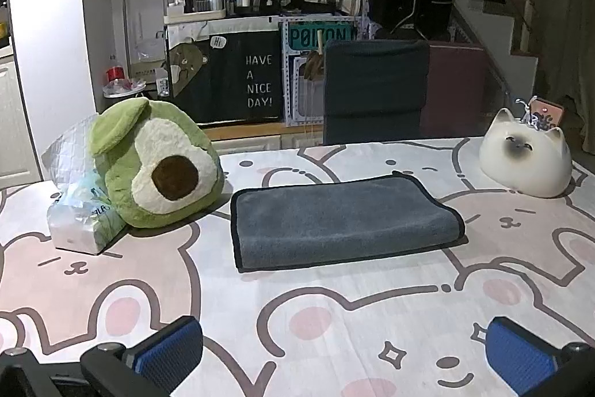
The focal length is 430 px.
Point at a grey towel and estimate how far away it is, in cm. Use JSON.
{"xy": [302, 225], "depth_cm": 56.2}
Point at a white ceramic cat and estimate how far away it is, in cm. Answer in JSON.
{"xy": [525, 159], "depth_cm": 65.5}
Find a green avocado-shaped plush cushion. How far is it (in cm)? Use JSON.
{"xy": [158, 165], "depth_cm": 53.3}
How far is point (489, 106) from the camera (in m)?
2.479
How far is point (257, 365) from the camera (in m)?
0.381
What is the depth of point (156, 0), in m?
2.070
